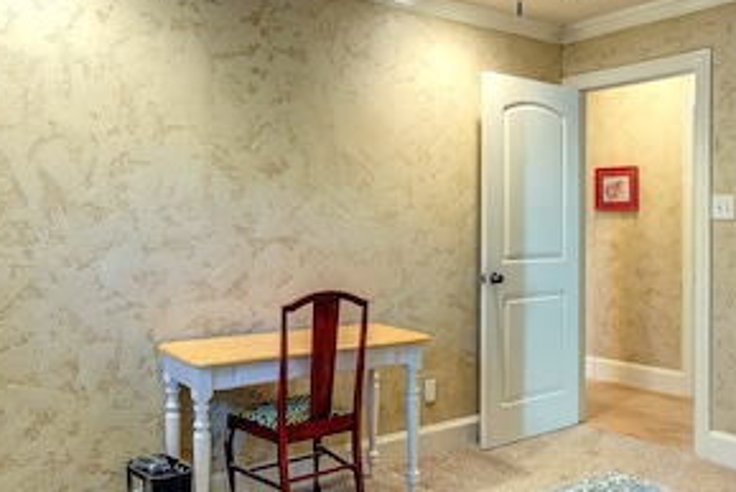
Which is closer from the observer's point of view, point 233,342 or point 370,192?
point 233,342

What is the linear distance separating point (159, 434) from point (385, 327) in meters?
1.12

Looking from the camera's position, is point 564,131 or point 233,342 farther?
point 564,131

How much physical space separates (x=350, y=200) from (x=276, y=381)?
1.03 metres

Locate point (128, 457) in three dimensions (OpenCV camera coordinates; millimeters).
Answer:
(-950, 844, 3136)

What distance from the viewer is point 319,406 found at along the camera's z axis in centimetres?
309

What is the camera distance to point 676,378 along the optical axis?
17.7 feet

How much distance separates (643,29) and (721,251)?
1.32 meters

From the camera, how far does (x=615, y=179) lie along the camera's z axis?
232 inches

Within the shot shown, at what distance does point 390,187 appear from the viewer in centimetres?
388

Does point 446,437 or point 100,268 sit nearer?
point 100,268

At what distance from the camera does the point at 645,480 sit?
355 cm

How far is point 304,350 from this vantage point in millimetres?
3083

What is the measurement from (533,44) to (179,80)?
2256 millimetres

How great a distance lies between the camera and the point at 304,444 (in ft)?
12.0

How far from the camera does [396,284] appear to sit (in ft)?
12.9

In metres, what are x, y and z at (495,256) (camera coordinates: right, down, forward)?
(0.70, 0.05, 4.09)

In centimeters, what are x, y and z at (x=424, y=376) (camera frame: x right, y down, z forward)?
(31, 69, 405)

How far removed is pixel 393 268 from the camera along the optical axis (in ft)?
12.8

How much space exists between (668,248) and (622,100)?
123cm

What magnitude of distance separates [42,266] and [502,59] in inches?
106
